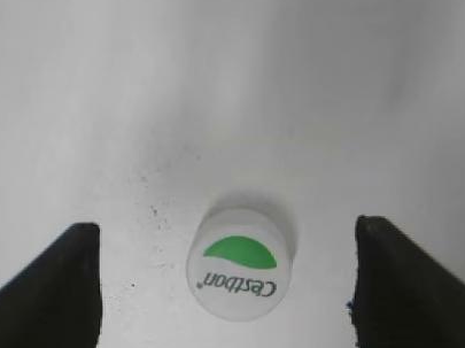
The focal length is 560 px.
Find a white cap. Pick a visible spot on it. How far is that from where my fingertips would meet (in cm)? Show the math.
Where the fingertips would meet: at (228, 264), depth ≈ 12.1 cm
White cap: at (239, 262), depth ≈ 16.3 cm
Forward = object depth - fingertip depth = 16.3 - 12.1 = 4.2 cm
Right of the fingertips ≈ 0.3 cm
Down from the fingertips ≈ 0.8 cm
Straight-line distance = √(forward² + right² + down²) = √(4.2² + 0.3² + 0.8²) = 4.3 cm
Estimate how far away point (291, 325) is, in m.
0.181
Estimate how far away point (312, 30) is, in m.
0.162
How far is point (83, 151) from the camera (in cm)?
17.5
